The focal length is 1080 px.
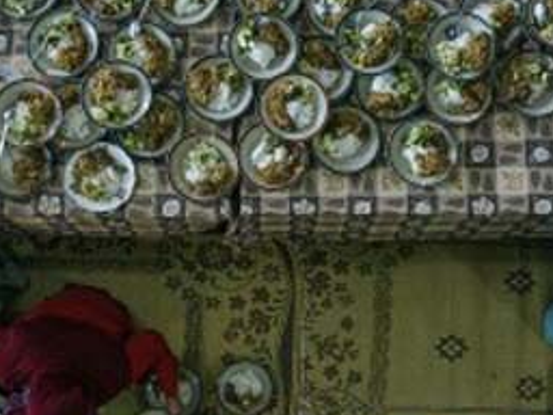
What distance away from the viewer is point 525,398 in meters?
4.25

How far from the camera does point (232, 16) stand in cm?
374

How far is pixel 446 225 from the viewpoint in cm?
374

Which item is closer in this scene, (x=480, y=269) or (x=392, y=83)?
(x=392, y=83)

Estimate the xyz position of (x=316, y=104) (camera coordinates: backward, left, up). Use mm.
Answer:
(-3607, -133, 339)

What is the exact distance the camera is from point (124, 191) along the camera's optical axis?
3.55 m

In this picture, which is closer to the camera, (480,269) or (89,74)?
(89,74)

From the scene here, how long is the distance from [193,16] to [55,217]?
0.83 meters

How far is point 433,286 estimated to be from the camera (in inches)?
172

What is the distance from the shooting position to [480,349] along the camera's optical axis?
14.2ft

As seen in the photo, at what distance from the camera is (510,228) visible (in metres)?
3.76

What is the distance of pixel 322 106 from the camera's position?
11.8 feet

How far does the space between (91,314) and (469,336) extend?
1.55 m

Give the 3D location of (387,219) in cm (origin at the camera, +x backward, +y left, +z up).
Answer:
(-361, -37, -4)

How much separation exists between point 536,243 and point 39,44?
2117 millimetres

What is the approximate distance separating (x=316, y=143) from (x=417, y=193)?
37 cm

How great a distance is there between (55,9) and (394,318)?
69.7 inches

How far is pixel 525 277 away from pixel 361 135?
3.91ft

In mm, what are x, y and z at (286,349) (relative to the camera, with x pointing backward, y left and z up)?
(-4306, -39, -565)

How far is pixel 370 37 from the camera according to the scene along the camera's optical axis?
3656mm
